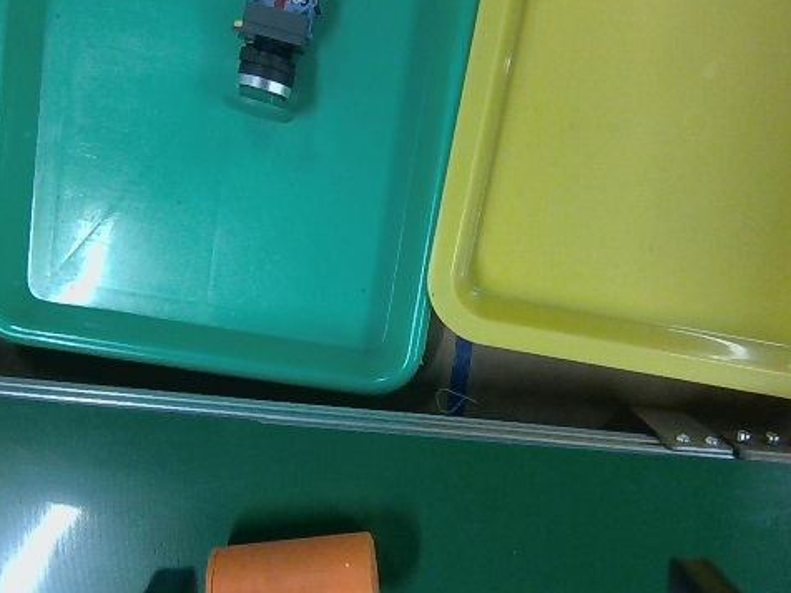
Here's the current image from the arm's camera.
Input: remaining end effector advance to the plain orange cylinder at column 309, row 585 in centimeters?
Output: roughly 20.0cm
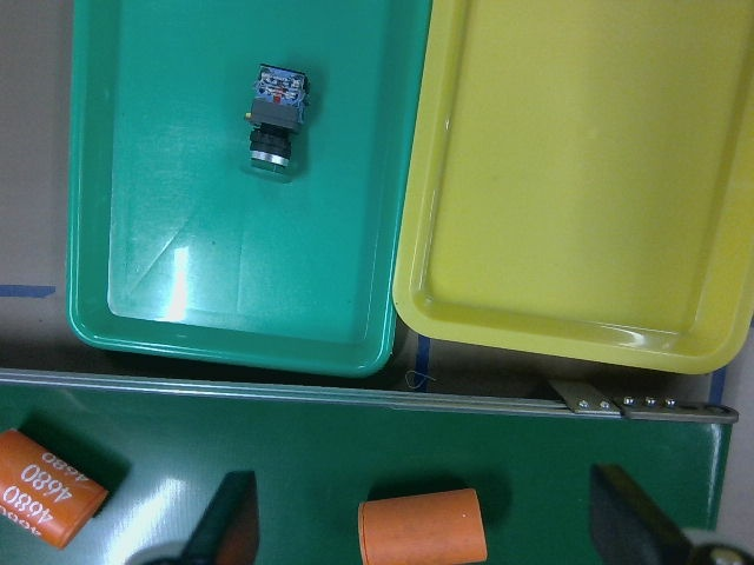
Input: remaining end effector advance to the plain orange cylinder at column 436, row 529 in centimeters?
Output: roughly 18.9cm
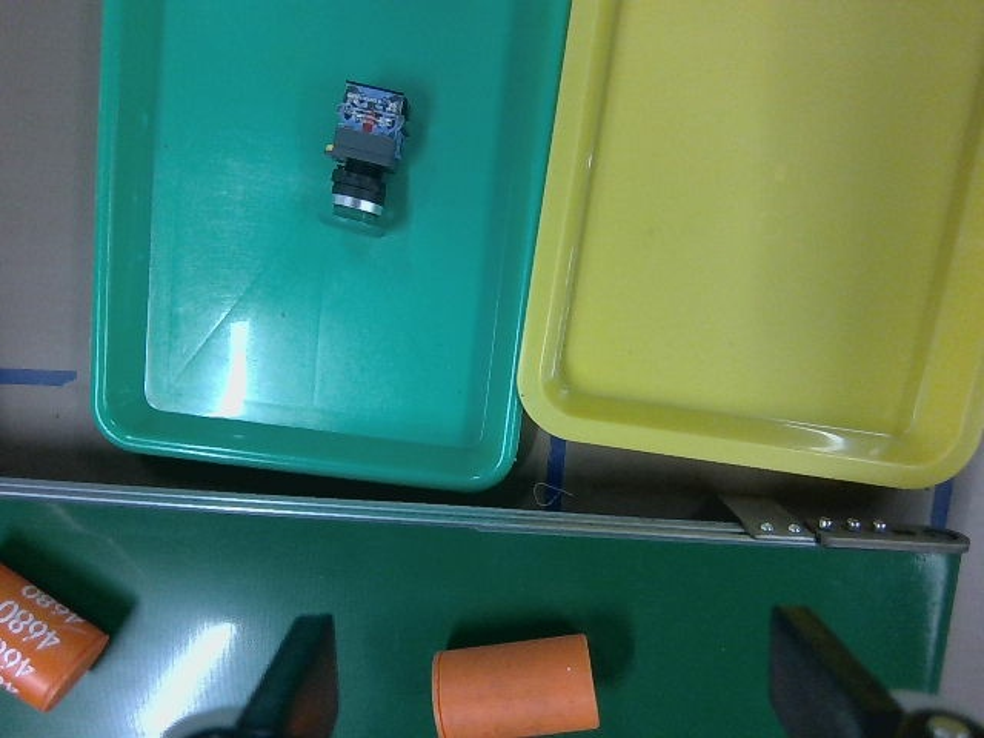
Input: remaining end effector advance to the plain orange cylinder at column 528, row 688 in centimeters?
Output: roughly 18.7cm
